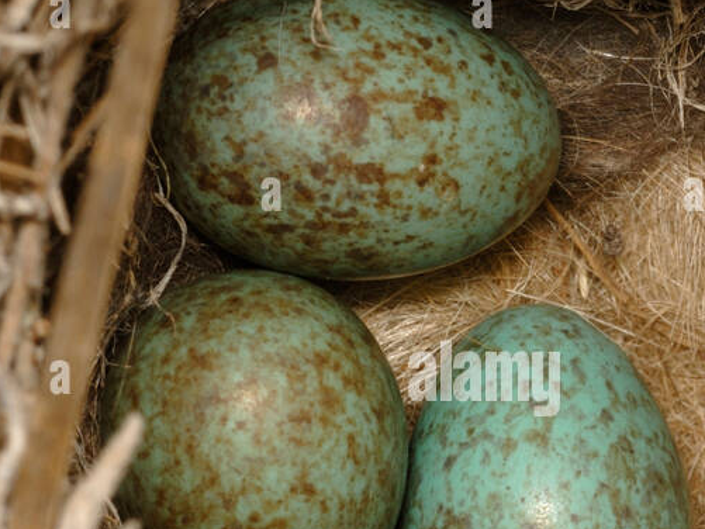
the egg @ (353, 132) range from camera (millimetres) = 135
